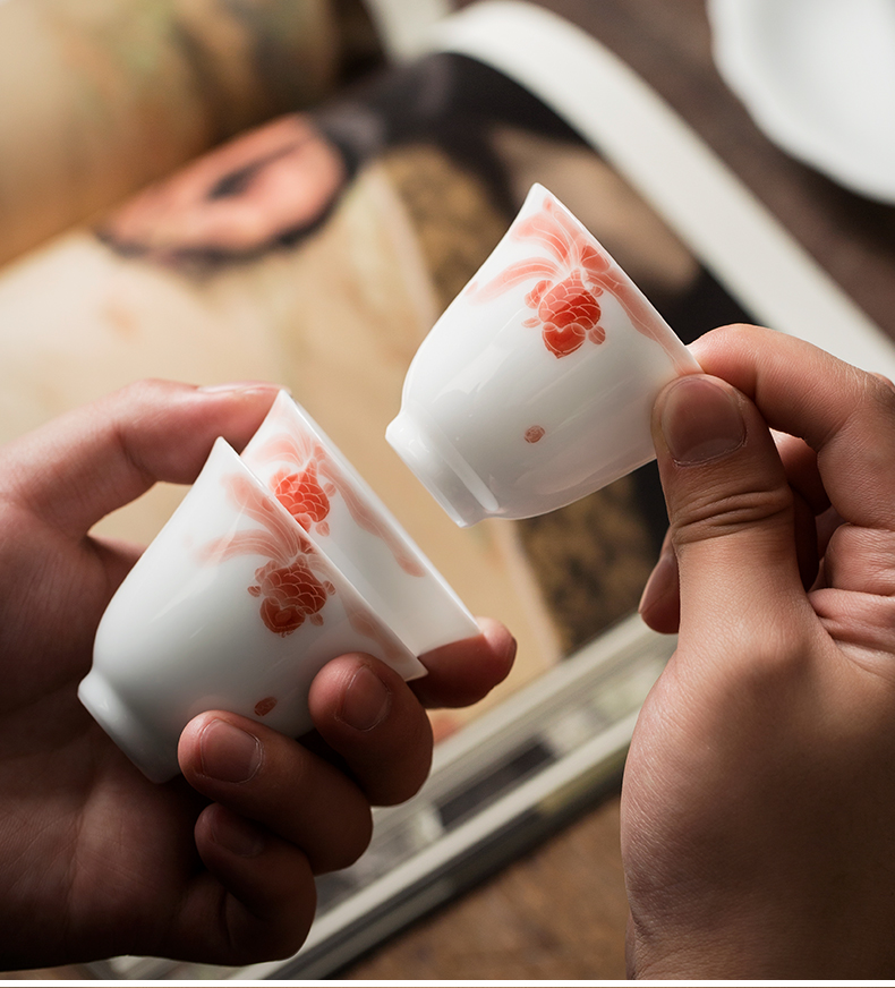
Input: Nearer to camera: the spot at pixel x=39, y=783, or the spot at pixel x=862, y=655?
Output: The spot at pixel x=862, y=655
Input: What's the depth to the cup foot at x=441, y=470?
Output: 23.4 cm
Input: Range to the spot at pixel x=165, y=571?
Output: 23.7 cm
Input: How far back from the lens is the spot at pixel x=866, y=723?
Output: 22.9 cm
